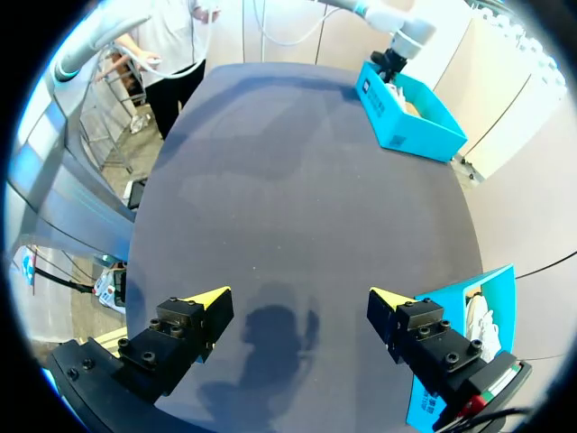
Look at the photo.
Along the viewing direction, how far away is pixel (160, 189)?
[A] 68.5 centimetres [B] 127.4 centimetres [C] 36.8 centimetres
[C] 36.8 centimetres
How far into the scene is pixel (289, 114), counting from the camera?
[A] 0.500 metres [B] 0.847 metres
[A] 0.500 metres
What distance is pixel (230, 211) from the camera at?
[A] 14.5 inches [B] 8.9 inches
[A] 14.5 inches
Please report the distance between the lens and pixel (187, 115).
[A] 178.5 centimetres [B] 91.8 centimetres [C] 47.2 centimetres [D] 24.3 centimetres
[C] 47.2 centimetres
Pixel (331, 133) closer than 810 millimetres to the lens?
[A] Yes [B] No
[A] Yes
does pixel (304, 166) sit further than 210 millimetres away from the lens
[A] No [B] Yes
[B] Yes
